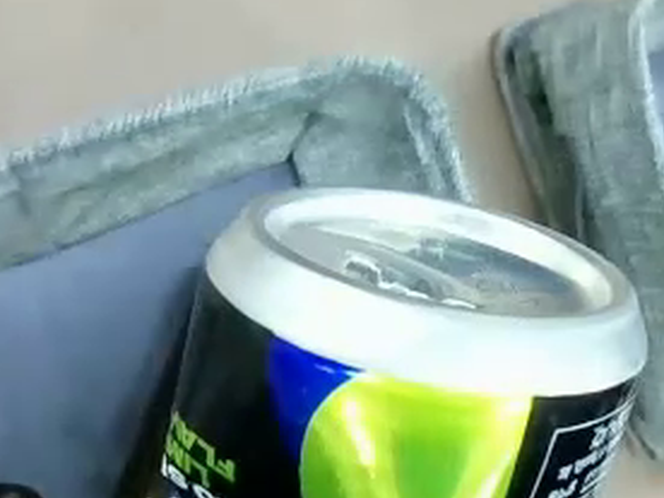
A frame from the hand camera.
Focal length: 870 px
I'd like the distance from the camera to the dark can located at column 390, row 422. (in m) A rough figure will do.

Around 0.09 metres.

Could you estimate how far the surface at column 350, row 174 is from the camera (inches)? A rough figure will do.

Somewhere near 14 inches.

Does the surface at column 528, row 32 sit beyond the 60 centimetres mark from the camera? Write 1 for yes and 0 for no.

0

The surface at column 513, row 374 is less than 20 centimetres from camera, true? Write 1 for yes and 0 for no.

1

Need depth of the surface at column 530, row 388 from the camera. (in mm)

The depth is 90 millimetres.

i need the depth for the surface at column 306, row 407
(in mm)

91 millimetres, roughly.

